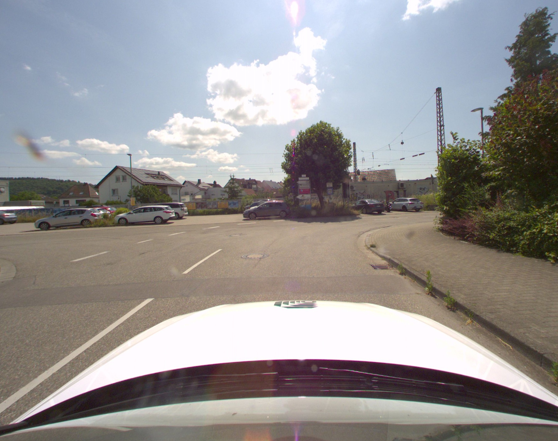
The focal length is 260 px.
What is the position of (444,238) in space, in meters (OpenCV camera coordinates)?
(5.67, 0.60, 8.61)

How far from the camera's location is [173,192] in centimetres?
6181

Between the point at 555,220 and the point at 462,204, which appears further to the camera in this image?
the point at 462,204

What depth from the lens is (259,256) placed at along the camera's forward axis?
24.7 feet

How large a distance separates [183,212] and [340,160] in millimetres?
16001

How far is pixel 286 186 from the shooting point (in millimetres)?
26030

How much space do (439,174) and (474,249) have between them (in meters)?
4.90

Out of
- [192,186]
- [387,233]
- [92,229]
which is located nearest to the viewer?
[387,233]

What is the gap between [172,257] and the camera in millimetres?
8329

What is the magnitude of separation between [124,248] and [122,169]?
171 ft

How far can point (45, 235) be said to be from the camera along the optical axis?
1773cm

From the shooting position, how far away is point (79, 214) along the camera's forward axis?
21002mm

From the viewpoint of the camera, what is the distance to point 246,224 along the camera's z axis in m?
19.7

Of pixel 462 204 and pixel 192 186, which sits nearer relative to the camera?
pixel 462 204

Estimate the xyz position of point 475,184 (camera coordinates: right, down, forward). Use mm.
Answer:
(7699, -1407, 9627)

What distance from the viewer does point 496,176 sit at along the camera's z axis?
742 centimetres

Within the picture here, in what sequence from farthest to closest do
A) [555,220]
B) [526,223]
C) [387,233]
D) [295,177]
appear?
1. [295,177]
2. [387,233]
3. [526,223]
4. [555,220]

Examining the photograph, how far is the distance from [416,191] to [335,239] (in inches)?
1063

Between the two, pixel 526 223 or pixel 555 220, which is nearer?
pixel 555 220

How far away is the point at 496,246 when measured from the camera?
6.45 metres

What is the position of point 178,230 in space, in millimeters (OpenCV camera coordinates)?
(-6564, 606, 17449)

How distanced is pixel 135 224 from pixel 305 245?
1676 centimetres

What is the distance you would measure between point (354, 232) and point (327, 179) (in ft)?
37.3
